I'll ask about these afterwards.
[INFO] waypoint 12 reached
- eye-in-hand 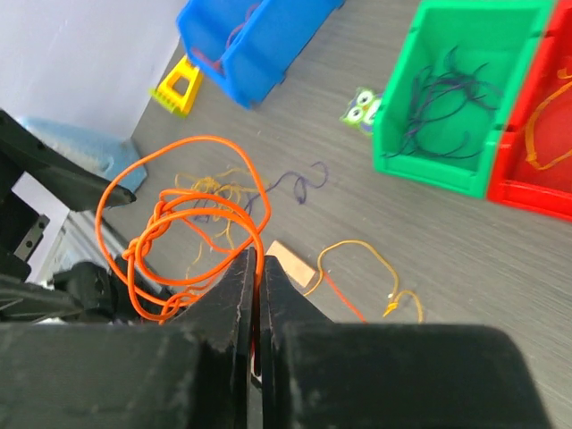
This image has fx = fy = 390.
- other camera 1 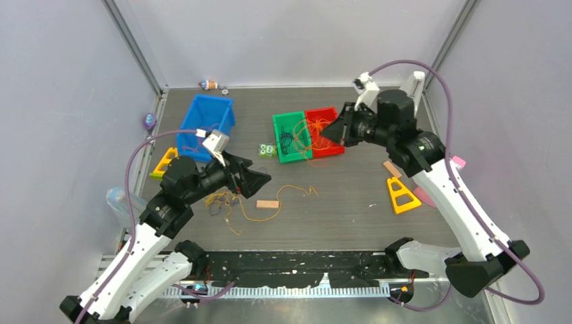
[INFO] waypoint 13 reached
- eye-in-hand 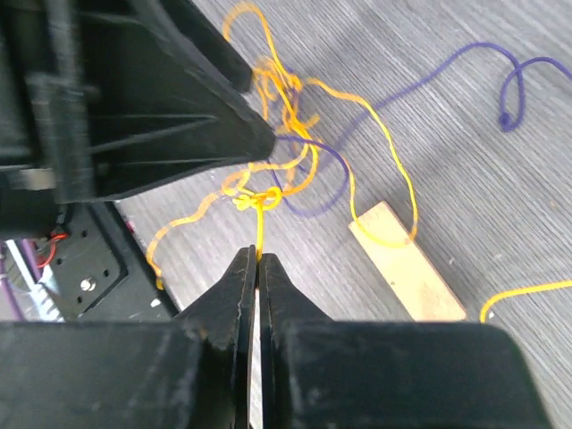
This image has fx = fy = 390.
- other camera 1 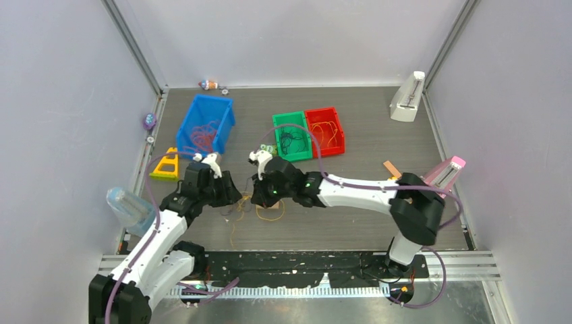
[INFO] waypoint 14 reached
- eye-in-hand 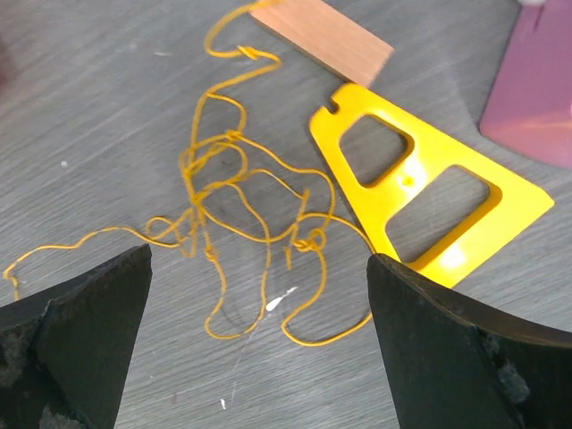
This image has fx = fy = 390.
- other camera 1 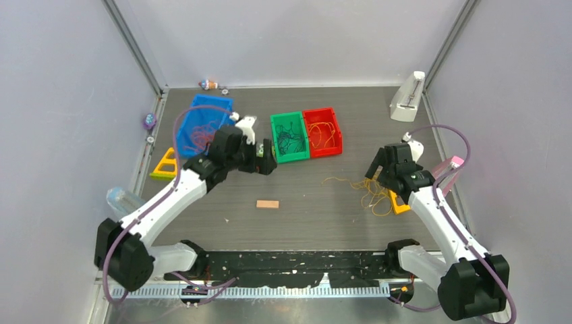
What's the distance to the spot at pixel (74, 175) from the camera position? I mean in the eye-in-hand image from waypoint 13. approx. 0.119 meters
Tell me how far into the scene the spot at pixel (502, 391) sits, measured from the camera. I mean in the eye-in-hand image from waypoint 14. approx. 0.068 meters
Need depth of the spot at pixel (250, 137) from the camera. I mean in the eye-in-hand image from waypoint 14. approx. 0.231 meters
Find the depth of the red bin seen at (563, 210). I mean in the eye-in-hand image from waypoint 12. approx. 0.354 meters
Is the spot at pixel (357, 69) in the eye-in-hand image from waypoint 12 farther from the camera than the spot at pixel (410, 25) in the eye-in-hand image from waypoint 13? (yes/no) yes
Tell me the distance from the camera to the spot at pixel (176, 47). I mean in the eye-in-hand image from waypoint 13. approx. 0.112 meters
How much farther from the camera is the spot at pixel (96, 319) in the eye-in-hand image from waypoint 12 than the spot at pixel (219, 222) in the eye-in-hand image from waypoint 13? 0.242 meters
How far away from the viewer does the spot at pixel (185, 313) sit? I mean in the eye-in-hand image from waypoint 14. approx. 0.255 meters
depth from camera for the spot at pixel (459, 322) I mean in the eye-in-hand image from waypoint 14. approx. 0.083 meters
